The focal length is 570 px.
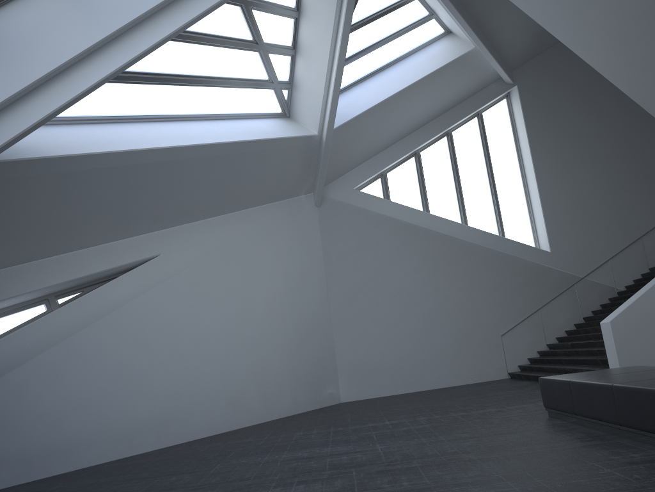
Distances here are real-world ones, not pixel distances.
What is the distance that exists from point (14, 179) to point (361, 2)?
9.73 metres

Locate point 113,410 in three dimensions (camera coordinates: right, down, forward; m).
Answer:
(-3.63, 2.79, 9.62)

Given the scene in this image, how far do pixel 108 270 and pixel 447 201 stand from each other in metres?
11.5

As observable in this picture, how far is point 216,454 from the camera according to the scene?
8663mm

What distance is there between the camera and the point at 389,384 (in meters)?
16.0

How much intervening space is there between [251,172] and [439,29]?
809 cm

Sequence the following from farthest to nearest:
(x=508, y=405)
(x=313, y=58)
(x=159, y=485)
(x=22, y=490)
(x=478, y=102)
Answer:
(x=478, y=102) → (x=313, y=58) → (x=508, y=405) → (x=22, y=490) → (x=159, y=485)

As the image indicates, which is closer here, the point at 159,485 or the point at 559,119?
the point at 159,485

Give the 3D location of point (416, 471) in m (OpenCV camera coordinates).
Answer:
(0.90, 2.27, 5.72)

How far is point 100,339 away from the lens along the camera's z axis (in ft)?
31.8

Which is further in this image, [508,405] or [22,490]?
[508,405]

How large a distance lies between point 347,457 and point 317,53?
380 inches

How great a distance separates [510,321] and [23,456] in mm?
13606

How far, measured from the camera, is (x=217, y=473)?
7057mm

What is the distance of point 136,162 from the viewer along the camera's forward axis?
10010 millimetres

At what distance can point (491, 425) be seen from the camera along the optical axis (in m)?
8.14

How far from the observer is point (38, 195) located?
868cm

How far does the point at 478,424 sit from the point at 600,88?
16421 millimetres

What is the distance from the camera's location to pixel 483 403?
36.6 feet

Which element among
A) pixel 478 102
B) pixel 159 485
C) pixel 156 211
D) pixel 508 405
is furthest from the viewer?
pixel 478 102

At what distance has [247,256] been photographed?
1347 centimetres

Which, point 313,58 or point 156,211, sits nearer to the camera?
point 156,211

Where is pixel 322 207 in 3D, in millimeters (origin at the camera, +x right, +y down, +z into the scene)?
(-141, -1117, 16650)
